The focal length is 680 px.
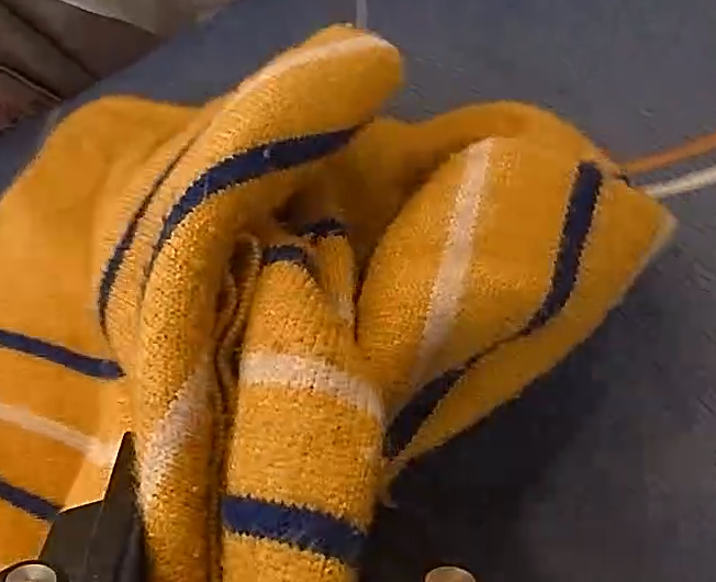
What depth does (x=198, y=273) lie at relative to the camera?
0.305 feet

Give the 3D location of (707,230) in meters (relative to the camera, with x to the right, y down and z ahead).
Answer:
(0.089, -0.014, 0.155)

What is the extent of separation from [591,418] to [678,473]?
26 millimetres

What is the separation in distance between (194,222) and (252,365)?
2.2 cm

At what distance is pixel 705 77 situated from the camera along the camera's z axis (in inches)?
6.55

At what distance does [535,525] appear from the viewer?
15.3 centimetres

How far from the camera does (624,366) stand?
6.16 inches

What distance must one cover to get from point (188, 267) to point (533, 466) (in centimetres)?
10.6

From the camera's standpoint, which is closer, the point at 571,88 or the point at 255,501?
the point at 255,501

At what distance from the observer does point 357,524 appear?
8.5 cm

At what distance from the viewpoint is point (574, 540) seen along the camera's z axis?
147 millimetres

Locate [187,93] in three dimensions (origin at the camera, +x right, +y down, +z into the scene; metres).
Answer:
(-0.078, -0.093, 0.300)

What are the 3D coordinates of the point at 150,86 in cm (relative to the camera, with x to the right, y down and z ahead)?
(-10.3, -10.4, 32.0)

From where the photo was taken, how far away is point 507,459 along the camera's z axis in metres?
0.16

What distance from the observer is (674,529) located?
0.14 metres

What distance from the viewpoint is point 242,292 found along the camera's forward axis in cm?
9.7

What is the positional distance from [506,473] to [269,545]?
0.09 metres

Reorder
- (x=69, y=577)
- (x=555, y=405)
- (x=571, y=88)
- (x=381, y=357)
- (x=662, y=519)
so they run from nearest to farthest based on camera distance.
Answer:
(x=69, y=577), (x=381, y=357), (x=662, y=519), (x=555, y=405), (x=571, y=88)

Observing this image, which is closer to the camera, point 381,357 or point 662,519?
point 381,357

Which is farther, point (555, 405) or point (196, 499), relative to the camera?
point (555, 405)

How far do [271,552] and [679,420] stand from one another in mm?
107

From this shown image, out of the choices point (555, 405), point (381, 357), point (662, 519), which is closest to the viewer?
point (381, 357)

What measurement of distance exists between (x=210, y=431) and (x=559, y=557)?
0.324 ft
